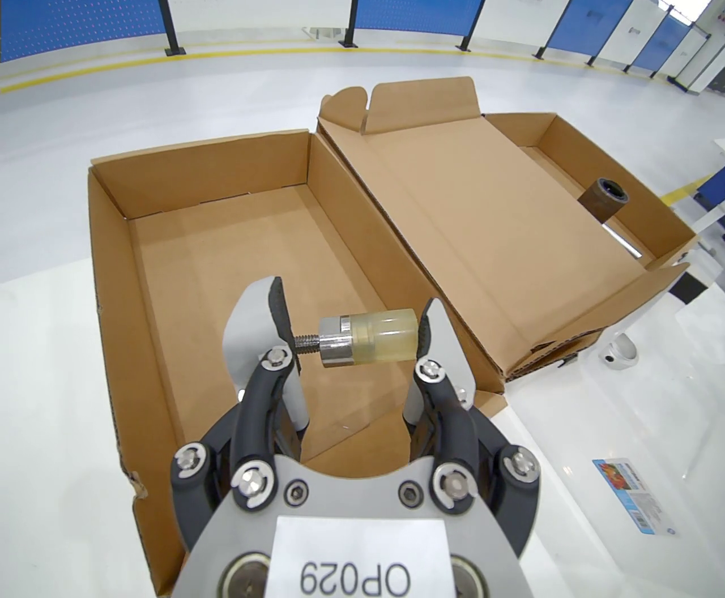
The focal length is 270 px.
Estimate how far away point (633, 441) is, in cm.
24.7
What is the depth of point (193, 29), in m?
1.790
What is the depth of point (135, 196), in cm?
25.0
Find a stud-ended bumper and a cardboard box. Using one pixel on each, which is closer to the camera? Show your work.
Stud-ended bumper: at (371, 340), depth ≈ 13.3 cm
Cardboard box: at (107, 317), depth ≈ 16.4 cm
Depths: 13.3 < 16.4
Answer: stud-ended bumper
